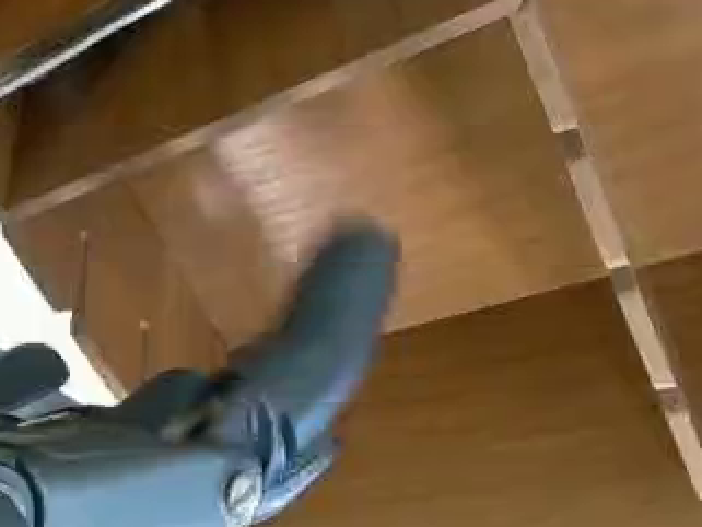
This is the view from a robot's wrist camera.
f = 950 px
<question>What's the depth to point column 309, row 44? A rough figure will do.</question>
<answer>157 mm.</answer>
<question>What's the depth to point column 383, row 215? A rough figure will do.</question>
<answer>222 mm.</answer>
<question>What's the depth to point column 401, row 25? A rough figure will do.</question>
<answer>148 mm.</answer>
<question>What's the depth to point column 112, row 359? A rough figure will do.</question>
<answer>198 mm.</answer>
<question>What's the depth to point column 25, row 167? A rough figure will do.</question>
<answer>175 mm.</answer>
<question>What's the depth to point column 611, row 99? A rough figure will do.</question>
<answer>203 mm.</answer>
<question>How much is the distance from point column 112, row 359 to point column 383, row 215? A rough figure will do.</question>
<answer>70 mm.</answer>
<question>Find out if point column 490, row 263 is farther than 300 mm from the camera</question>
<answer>Nope.</answer>
